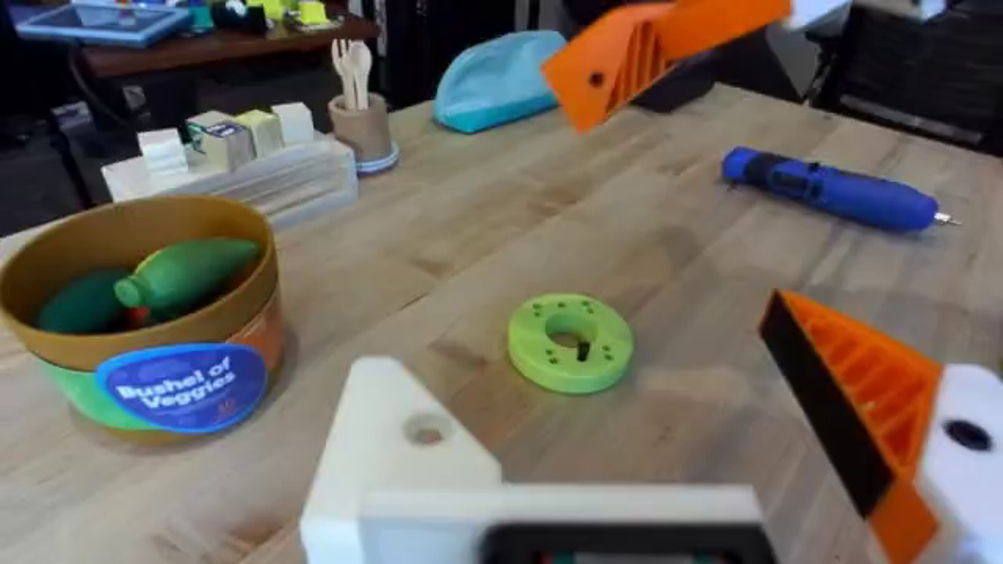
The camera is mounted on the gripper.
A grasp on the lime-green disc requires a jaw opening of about 8.7 cm.
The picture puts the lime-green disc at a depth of 38.0 cm.
